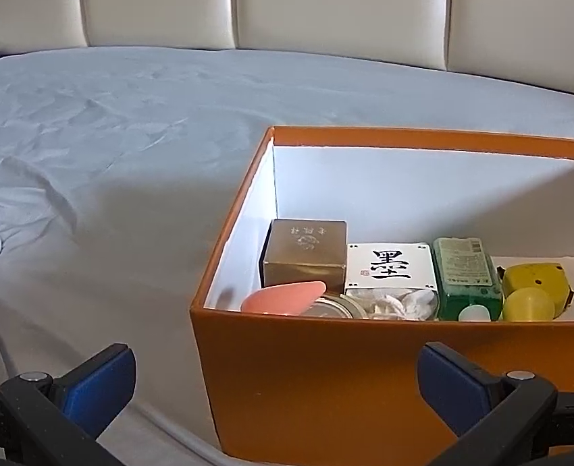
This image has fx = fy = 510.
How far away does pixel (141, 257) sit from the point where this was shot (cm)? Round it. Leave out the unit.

43

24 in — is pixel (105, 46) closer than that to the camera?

no

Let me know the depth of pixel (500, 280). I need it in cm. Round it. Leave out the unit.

38

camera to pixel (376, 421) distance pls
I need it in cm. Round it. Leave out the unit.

23

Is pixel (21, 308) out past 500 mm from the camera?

no

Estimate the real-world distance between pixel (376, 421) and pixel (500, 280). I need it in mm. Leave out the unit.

207

